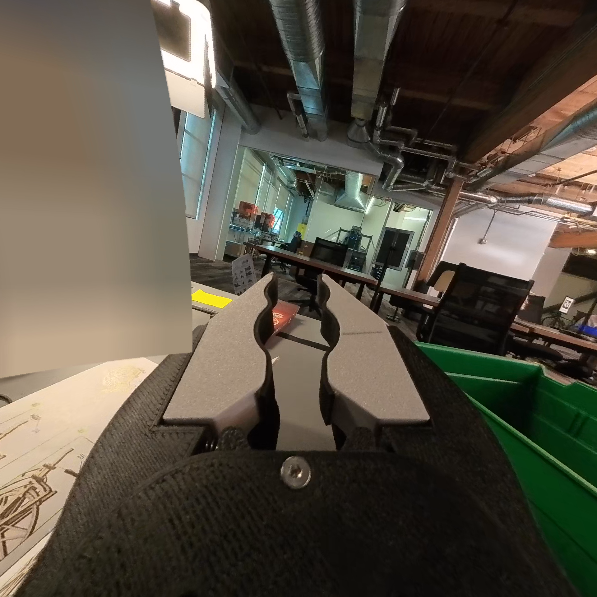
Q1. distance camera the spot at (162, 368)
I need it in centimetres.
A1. 7.8 cm, roughly.

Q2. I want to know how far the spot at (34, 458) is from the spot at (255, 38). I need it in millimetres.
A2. Roughly 4841 mm in a straight line.

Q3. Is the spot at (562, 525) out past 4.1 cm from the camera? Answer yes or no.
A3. Yes.

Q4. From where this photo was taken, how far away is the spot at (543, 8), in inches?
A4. I'd estimate 80.0 in.

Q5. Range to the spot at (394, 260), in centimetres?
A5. 196.9 cm, roughly.

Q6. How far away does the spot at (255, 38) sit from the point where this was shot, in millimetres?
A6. Around 3365 mm.

